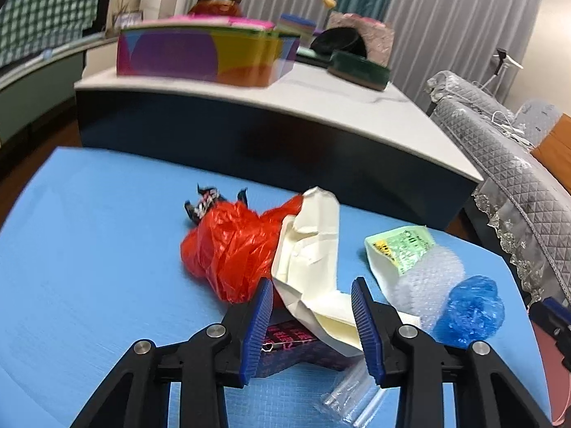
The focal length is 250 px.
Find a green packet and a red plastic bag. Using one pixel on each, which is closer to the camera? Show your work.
Green packet: at (405, 246), depth ≈ 26.6 cm
Red plastic bag: at (231, 247), depth ≈ 14.6 cm
Comparison: 14.6 < 26.6
Closer to the camera: red plastic bag
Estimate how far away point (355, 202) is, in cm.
30.6
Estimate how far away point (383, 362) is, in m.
0.066
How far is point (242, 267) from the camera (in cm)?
14.7
